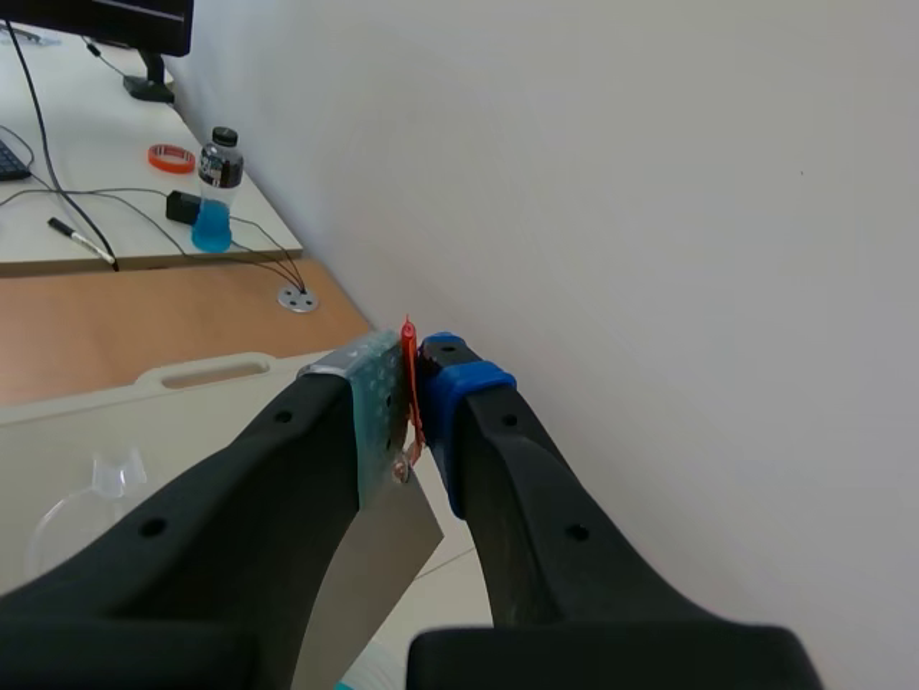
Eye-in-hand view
<question>Give an estimate of the overall length of the blue solution located at (211, 236).</question>
<answer>0.094 metres</answer>
